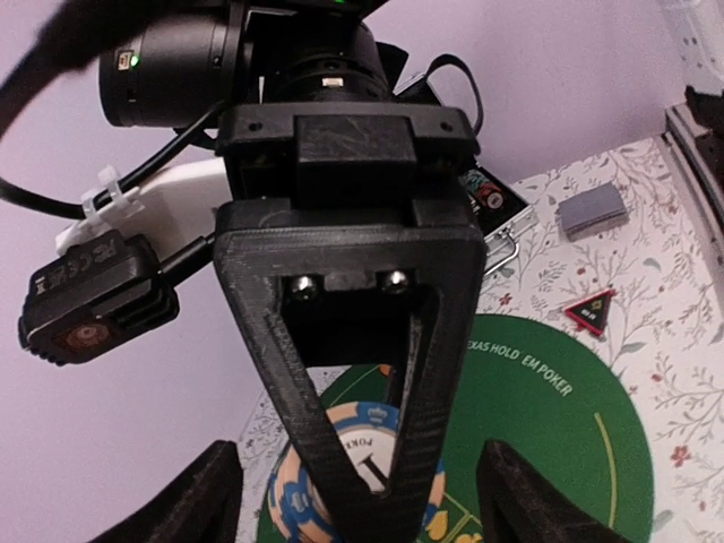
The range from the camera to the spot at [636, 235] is 38 cm.
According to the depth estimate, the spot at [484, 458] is 9 cm from the camera.
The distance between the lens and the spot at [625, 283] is 36 cm.
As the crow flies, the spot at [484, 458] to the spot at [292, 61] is 15 cm.
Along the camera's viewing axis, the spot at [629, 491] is 22 cm out.
